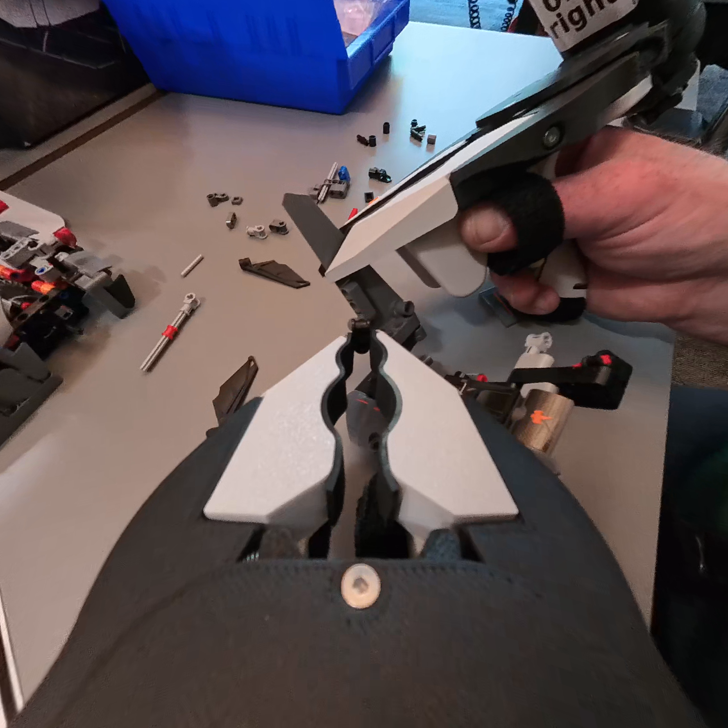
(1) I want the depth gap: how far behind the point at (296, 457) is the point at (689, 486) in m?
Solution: 0.094 meters
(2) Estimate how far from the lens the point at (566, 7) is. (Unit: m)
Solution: 0.142 meters
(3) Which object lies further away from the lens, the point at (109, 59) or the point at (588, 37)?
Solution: The point at (109, 59)
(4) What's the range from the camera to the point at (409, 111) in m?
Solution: 0.360 meters
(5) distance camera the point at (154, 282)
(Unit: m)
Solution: 0.244 meters
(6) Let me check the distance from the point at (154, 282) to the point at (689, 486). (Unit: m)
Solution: 0.368 meters
